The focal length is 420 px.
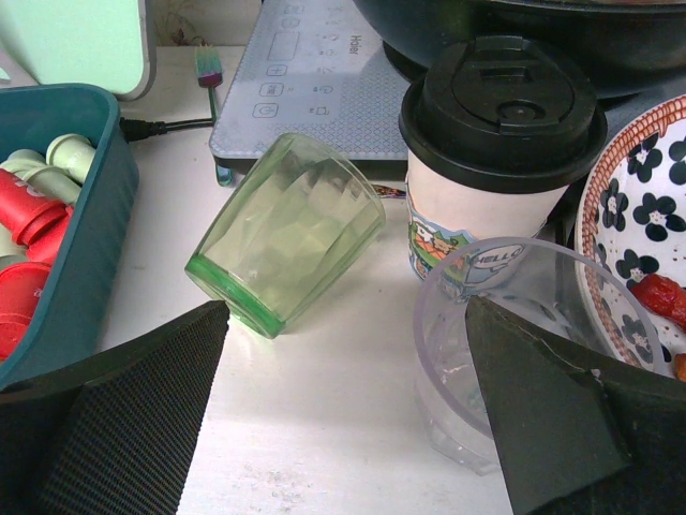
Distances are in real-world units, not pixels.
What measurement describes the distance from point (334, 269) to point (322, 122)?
0.380ft

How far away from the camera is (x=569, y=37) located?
0.19 m

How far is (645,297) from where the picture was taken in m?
0.20

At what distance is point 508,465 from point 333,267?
132mm

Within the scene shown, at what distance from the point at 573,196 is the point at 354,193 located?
123 millimetres

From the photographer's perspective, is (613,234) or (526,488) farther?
(613,234)

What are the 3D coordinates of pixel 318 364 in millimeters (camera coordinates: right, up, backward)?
(-15, -58, -236)

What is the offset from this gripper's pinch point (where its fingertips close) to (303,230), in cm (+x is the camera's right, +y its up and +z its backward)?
(-1.5, 3.3, -6.0)

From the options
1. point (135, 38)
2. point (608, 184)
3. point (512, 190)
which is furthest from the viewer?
point (135, 38)

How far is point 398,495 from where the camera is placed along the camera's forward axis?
19.7 centimetres

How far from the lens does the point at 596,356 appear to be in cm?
9.3

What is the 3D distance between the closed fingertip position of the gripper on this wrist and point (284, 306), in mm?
67

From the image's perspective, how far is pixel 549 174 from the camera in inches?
6.40

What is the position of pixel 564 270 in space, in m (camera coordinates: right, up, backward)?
(0.107, -0.005, -0.206)

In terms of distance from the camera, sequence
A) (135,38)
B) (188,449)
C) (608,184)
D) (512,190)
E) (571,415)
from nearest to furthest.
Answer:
(571,415) < (188,449) < (512,190) < (608,184) < (135,38)

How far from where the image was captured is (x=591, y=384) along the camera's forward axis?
76 mm

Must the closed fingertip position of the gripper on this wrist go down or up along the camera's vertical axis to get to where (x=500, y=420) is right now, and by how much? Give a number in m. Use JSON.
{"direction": "down", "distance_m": 0.027}

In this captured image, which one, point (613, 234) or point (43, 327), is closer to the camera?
point (43, 327)

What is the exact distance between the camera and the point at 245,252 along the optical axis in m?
0.20

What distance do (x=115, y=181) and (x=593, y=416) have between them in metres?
0.29

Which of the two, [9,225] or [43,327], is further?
[9,225]

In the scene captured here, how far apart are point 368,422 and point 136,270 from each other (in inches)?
7.07

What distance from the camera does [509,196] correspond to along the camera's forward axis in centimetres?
17.4

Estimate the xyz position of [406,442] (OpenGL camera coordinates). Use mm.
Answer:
(30, -91, -210)

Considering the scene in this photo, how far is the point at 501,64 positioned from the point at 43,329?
23.4cm

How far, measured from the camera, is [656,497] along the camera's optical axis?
0.06 m

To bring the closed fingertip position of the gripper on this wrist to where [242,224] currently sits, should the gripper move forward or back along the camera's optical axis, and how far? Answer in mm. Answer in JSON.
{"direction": "forward", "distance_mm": 59}
